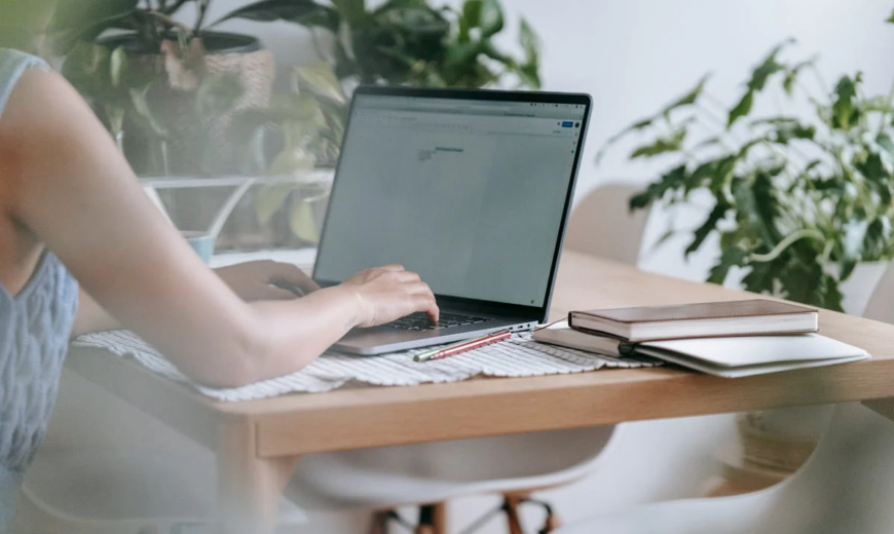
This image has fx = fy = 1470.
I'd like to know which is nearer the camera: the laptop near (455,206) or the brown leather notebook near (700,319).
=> the brown leather notebook
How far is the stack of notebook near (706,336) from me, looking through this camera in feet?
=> 4.5 ft
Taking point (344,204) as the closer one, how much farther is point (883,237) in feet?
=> 1.8 ft
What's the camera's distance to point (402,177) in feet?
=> 5.6 ft
